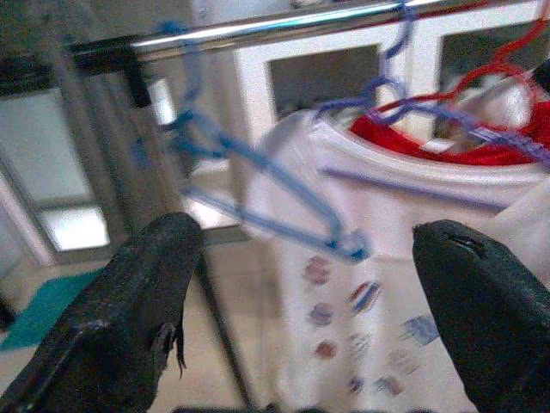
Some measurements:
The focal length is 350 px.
Q: Compute the norm of the vector from the point at (x=247, y=36) to the red garment at (x=483, y=156). (in centimetres) Digits only.
A: 25.7
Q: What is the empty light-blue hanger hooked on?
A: The horizontal metal rail.
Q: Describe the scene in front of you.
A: A clothes rack with a shiny metal rail holds coloured hangers, including an empty light-blue one. To its right hang a white garment with small printed patterns and something red, and my two black gripper fingers are in the foreground. The background is a blurry indoor room with a pale floor and white-framed panels.
Q: Tell me how far it is between the point at (x=51, y=49) and the point at (x=294, y=162). (in centimetres) Digits only.
A: 87.6
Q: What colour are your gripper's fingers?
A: My gripper's fingers are black.
